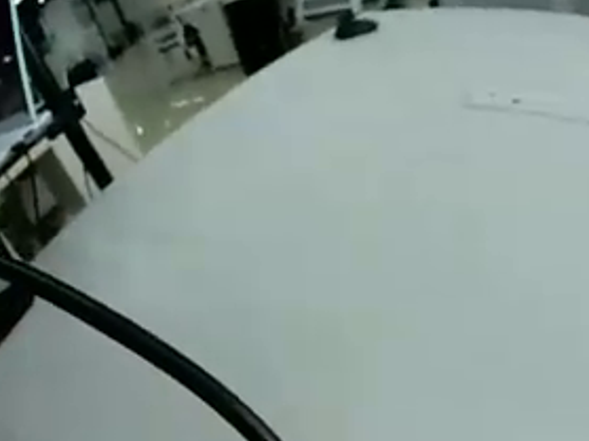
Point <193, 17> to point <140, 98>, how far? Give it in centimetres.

Around 100.7 centimetres, point to point.

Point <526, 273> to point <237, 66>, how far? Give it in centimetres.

Around 415.2 centimetres, point to point.

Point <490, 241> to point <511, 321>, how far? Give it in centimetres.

Around 7.8 centimetres, point to point.

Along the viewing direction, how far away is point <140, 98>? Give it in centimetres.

Depth: 442.1 centimetres.

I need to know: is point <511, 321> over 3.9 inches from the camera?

yes

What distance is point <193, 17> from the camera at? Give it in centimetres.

Estimated at 400.8 centimetres.

